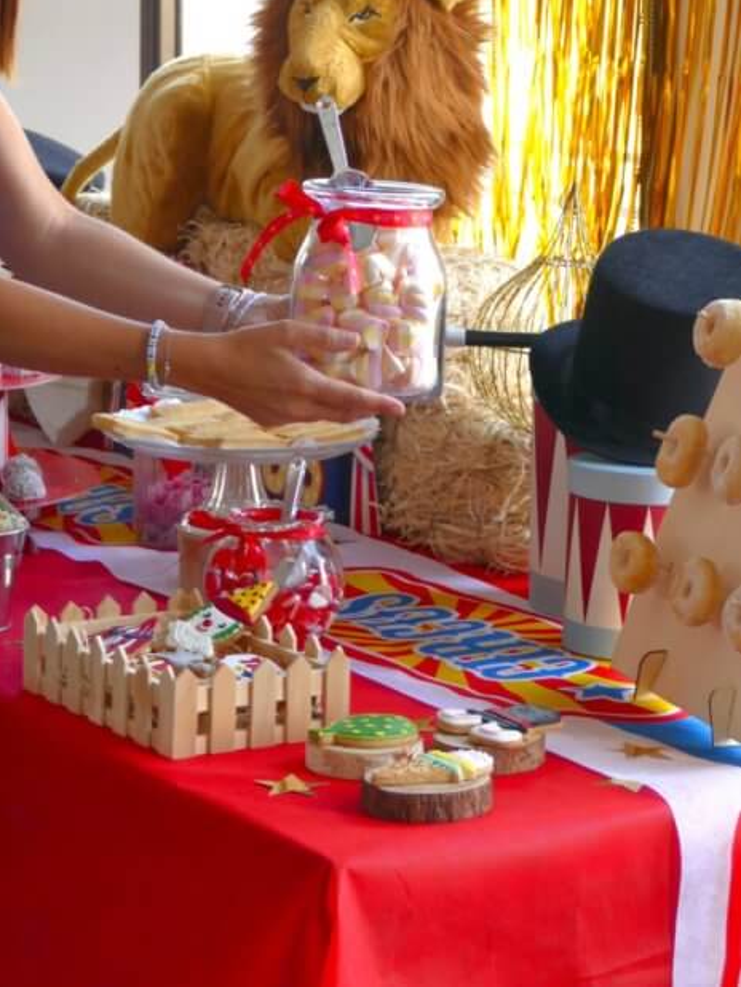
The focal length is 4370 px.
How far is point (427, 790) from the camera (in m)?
3.45
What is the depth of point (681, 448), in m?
3.68
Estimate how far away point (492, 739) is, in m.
3.56
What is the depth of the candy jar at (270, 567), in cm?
383.5
